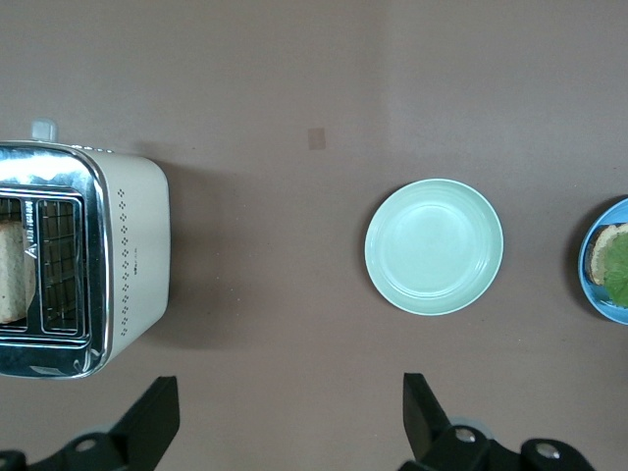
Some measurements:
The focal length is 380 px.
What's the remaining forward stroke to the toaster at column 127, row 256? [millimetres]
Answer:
260 mm from the fingertips.
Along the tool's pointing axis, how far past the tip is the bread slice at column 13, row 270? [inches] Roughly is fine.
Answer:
About 9 in along the axis.
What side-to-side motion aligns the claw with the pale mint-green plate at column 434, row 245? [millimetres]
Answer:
Something like 182 mm right.
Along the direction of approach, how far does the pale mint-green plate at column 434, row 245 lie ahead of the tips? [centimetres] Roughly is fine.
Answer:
40 cm along the approach axis.
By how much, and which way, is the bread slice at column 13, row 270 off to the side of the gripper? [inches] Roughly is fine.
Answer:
12 in left, approximately.
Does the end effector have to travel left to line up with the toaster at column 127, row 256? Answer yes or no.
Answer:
yes
